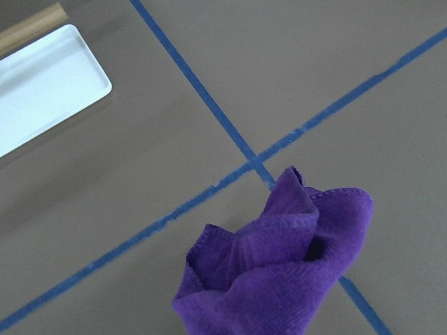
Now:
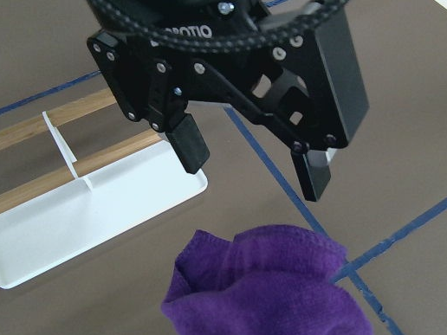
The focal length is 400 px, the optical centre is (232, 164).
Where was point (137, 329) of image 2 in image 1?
[41, 233]
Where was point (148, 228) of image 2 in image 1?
[52, 136]
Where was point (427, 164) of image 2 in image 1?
[350, 46]
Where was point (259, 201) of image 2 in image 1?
[167, 99]
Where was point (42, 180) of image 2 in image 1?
out of view
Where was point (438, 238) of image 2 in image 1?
[353, 123]
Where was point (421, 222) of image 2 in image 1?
[336, 108]
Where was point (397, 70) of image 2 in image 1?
out of view
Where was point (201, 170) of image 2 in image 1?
[106, 72]
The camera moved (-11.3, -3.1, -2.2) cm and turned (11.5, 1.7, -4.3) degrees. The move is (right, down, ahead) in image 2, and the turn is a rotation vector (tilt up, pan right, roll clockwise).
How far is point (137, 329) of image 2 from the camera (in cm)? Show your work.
In image 1: (41, 233)
Lens distortion: small
Corrected for the turn = (41, 233) rotated by (-11.5, -1.7, 4.3) degrees = (7, 305)
Parallax in x = 7 - 137 = -130 px
Pixels from centre = 7 - 232 = -225 px
Depth = (focal length × move right - pixels from centre × move ahead) / parallax = (400 × (-11.3) - (-225) × (-2.2)) / (-130) = (-4520 - 495) / (-130) = -5015 / (-130) = 38.6 cm
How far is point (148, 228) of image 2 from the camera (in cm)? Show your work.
In image 1: (52, 136)
Lens distortion: small
Corrected for the turn = (52, 136) rotated by (-11.5, -1.7, 4.3) degrees = (37, 203)
Parallax in x = 37 - 148 = -111 px
Pixels from centre = 37 - 232 = -195 px
Depth = (focal length × move right - pixels from centre × move ahead) / parallax = (400 × (-11.3) - (-195) × (-2.2)) / (-111) = (-4520 - 429) / (-111) = -4949 / (-111) = 44.6 cm
